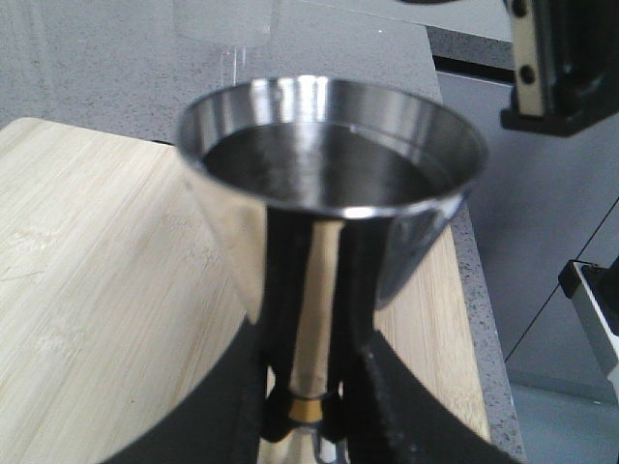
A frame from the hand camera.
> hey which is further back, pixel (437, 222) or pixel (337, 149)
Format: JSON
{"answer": "pixel (337, 149)"}
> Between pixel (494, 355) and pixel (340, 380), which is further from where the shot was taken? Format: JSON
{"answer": "pixel (494, 355)"}
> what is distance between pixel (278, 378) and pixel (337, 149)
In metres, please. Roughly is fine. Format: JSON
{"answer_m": 0.05}
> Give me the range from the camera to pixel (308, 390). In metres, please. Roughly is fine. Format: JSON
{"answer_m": 0.09}
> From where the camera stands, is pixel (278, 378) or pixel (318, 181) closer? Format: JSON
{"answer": "pixel (278, 378)"}
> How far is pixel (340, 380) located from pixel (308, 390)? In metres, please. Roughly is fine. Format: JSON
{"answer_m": 0.01}
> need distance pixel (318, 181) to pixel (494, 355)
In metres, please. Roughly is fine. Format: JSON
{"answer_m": 0.18}
